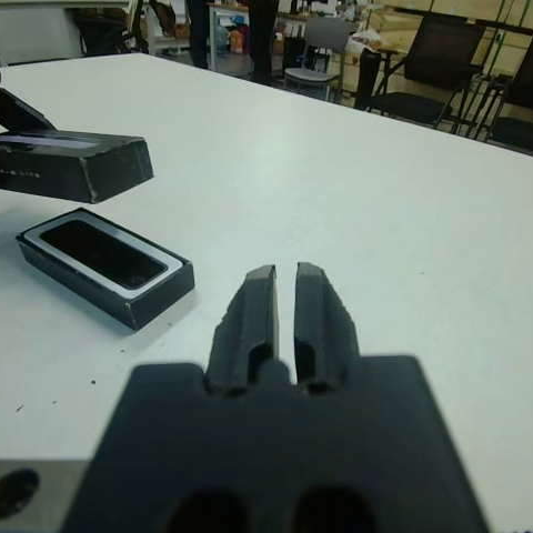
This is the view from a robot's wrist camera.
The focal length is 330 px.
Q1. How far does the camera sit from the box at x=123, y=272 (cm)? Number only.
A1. 19.0

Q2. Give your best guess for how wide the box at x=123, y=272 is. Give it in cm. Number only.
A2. 5.1

